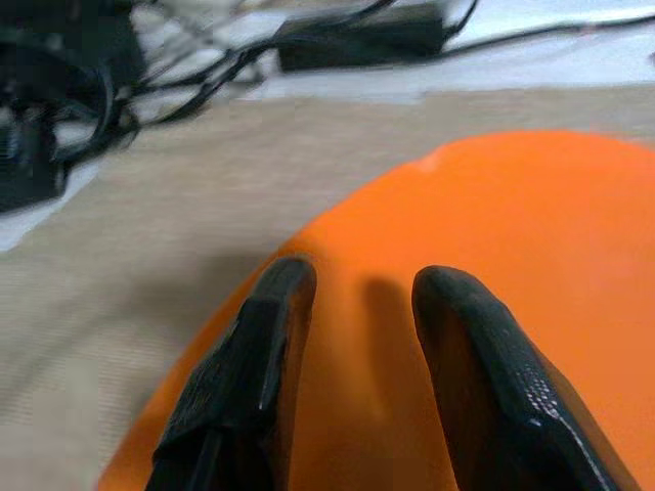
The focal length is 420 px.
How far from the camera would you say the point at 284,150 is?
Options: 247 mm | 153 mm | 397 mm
247 mm

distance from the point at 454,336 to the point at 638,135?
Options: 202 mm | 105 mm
202 mm

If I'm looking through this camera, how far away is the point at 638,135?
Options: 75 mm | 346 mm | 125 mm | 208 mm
208 mm

